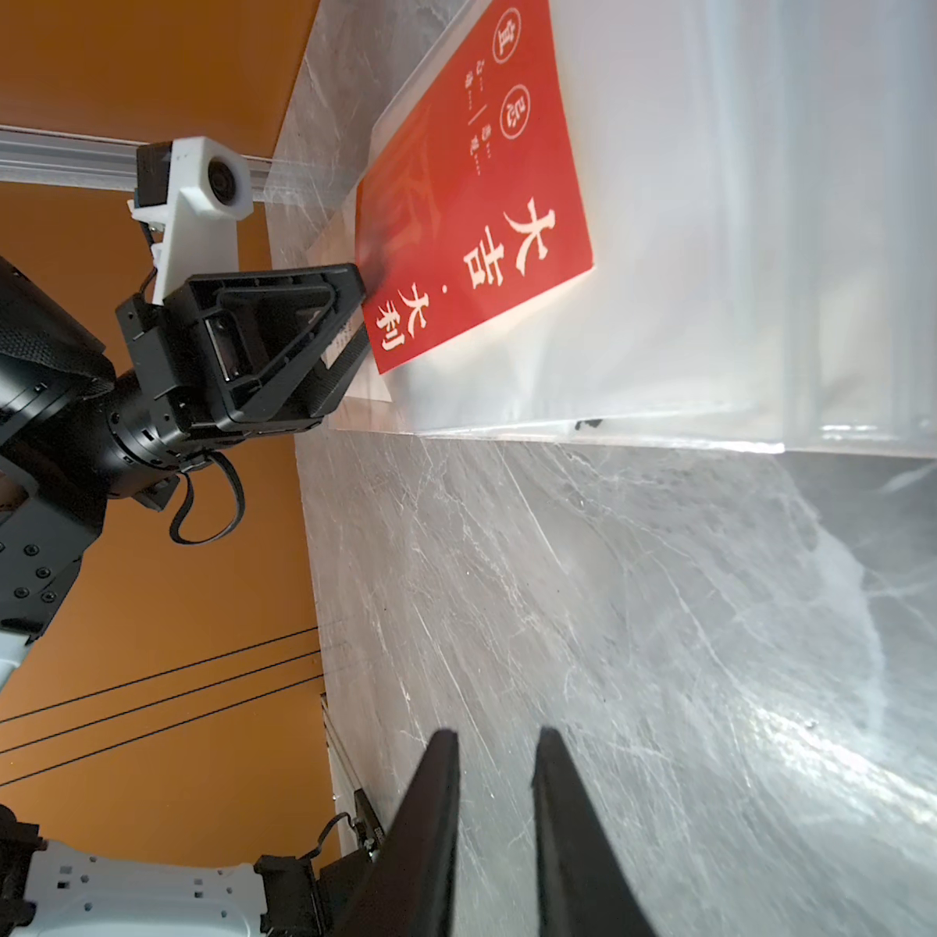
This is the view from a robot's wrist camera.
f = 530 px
**Question:** Q: in the tool frame, how should the end effector translate to align with the red card at (470,197) in inches? Roughly is fine.
**Answer:** Left 0 inches, then up 3 inches

**Question:** How far forward is the red card at (470,197), measured from the fingertips along where the gripper points in inches? Roughly is fine.
**Answer:** 6 inches

